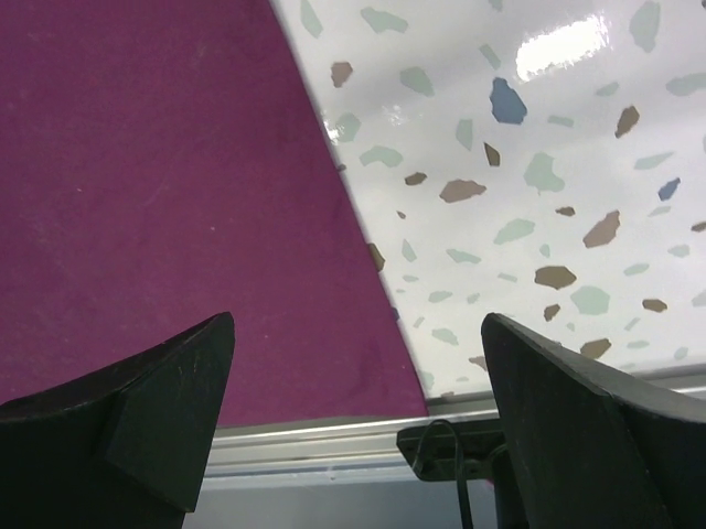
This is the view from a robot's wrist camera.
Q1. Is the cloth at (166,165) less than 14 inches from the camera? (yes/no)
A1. yes

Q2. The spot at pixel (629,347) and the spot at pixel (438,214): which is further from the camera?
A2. the spot at pixel (629,347)

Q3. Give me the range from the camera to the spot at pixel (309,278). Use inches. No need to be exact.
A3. around 10 inches

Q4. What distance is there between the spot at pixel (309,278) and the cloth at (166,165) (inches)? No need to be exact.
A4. around 4 inches

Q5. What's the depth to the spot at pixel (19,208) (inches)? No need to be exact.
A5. around 10 inches

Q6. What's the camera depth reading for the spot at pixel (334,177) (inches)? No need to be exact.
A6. around 8 inches

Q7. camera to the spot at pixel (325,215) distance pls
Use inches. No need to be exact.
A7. around 9 inches

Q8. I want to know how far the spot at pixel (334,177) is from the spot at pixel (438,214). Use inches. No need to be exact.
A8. around 2 inches

